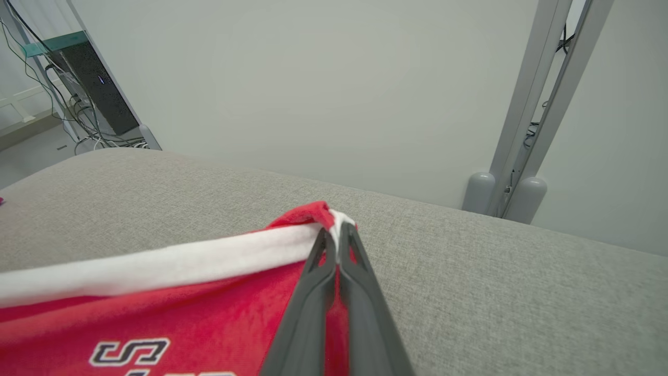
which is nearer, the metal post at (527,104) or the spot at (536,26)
spot at (536,26)
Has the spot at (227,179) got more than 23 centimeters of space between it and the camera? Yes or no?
yes
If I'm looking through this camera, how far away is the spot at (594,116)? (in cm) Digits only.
28.9
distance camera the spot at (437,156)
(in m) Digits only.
0.401
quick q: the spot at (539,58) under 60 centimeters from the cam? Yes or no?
yes
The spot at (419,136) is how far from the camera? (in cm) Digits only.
39.4
